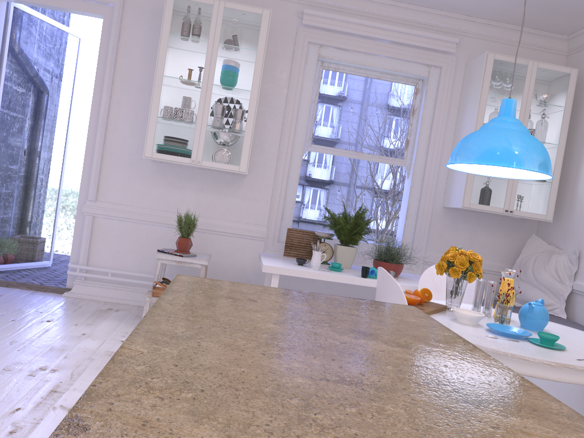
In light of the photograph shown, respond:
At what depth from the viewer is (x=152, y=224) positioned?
4360mm

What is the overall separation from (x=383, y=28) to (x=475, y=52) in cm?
91

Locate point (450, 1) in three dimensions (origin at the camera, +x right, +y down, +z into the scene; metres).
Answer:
(1.33, -1.82, 4.23)

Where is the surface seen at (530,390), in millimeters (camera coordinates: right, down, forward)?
(372, 268, 788)

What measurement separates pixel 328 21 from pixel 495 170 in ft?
6.89

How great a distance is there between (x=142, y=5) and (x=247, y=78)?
1.17m

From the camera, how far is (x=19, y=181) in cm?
476

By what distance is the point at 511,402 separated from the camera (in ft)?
2.36

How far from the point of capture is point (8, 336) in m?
3.08

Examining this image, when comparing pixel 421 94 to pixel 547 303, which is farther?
pixel 421 94

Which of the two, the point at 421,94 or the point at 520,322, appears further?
the point at 421,94

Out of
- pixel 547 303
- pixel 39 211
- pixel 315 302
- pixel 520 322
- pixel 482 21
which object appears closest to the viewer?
pixel 315 302

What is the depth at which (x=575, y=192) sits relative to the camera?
4.26 meters

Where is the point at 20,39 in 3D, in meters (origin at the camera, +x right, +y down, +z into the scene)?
(-2.43, -1.61, 4.54)

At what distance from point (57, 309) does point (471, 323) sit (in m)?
2.99

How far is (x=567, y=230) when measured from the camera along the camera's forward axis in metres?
4.30

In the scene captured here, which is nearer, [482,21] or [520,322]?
[520,322]

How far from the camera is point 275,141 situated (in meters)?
4.43

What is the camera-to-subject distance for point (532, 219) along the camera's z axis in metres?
4.41

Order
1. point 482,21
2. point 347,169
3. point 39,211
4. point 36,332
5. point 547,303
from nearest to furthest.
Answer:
point 36,332 < point 547,303 < point 482,21 < point 39,211 < point 347,169

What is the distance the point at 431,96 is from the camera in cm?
458

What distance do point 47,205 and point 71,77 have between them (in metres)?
1.32

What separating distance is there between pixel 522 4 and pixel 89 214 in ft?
13.0
